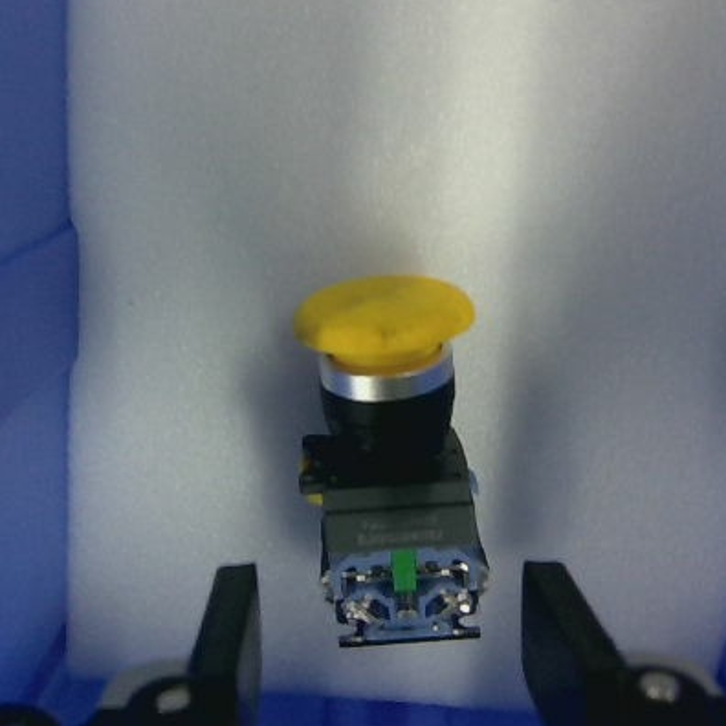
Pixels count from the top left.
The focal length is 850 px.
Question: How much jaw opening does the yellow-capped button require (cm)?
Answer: 3.9

